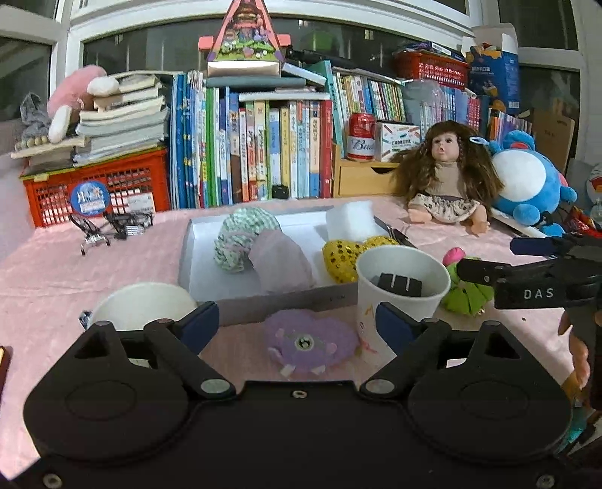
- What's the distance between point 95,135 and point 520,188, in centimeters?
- about 85.9 centimeters
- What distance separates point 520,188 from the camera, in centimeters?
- about 43.1 centimeters
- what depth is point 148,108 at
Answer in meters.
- about 0.443 meters
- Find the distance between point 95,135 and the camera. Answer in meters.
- about 0.424 meters
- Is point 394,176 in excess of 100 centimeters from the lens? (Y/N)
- N
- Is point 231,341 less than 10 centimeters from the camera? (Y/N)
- N
